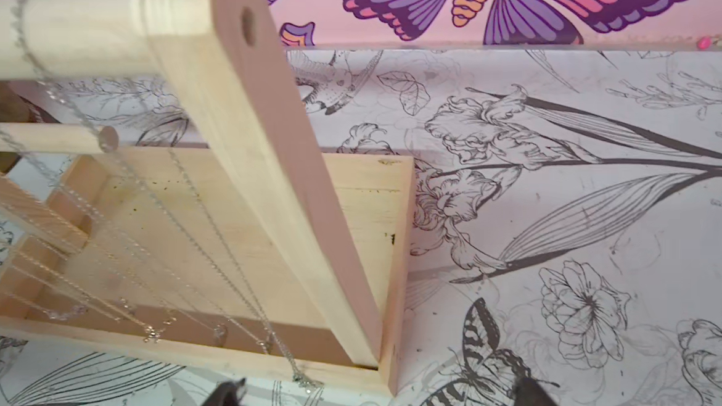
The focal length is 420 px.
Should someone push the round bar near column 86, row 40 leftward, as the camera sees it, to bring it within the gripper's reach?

no

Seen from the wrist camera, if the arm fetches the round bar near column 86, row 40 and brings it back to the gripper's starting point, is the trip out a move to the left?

yes

